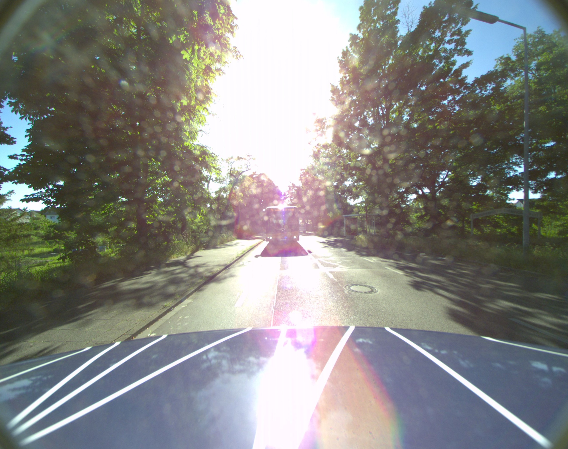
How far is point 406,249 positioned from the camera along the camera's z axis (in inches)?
445

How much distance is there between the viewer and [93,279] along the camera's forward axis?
17.7 feet

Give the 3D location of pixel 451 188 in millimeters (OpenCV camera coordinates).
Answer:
(16037, -3650, 19214)

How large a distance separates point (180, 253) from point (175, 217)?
2.62m

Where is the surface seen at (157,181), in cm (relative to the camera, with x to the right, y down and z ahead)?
(-667, -238, 1043)

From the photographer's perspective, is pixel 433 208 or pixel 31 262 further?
pixel 433 208

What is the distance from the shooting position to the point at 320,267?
767 centimetres

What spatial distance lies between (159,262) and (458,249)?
12933mm

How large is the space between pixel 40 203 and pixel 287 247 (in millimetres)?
11671

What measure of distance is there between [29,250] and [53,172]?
438 centimetres

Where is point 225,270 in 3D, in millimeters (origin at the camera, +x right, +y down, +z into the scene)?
(-2204, 1617, 7352)

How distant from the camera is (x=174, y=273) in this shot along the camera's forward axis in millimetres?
6743

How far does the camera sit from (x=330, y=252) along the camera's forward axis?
38.0 ft

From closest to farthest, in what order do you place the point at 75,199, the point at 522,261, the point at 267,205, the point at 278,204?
the point at 522,261 < the point at 75,199 < the point at 278,204 < the point at 267,205

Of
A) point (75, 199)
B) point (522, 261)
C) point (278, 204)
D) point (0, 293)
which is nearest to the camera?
point (0, 293)

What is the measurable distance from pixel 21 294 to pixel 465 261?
13260 millimetres

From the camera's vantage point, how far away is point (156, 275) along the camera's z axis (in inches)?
256

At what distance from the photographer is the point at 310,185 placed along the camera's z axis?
29.5 m

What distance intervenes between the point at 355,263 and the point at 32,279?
9909 mm

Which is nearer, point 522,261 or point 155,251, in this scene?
point 522,261

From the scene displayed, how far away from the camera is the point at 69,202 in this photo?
7.51 metres

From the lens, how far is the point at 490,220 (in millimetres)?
18610
